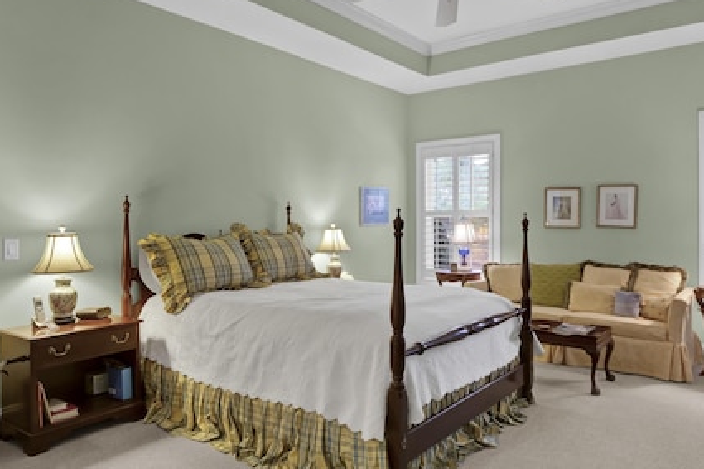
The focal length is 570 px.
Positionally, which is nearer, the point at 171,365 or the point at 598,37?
the point at 171,365

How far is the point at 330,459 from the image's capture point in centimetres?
296

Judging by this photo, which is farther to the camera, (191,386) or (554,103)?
(554,103)

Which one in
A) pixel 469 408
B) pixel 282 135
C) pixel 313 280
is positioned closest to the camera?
pixel 469 408

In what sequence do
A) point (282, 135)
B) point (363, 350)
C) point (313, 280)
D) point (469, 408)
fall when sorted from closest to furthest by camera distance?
point (363, 350)
point (469, 408)
point (313, 280)
point (282, 135)

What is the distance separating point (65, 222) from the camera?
391cm

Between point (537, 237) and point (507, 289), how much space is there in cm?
91

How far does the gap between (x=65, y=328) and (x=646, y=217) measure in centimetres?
533

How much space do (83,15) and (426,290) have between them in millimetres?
3113

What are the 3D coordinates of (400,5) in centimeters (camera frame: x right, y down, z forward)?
(45, -216, 539)

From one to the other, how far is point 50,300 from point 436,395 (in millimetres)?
2397

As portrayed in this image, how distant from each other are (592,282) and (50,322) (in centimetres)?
481

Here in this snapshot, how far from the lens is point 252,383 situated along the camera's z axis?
3.31 metres

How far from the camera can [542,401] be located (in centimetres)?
429

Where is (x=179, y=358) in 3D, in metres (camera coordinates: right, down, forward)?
(-1.14, 0.82, 3.77)

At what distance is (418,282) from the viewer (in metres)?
7.34

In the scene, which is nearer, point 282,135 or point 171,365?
point 171,365

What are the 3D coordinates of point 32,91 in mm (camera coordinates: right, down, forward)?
(-2102, -937, 3707)

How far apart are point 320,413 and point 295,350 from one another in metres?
0.36

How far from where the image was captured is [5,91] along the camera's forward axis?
11.7ft

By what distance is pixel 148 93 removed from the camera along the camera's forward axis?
4433 millimetres

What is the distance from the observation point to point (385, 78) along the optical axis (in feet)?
22.2

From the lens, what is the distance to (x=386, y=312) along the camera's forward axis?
3.13 m
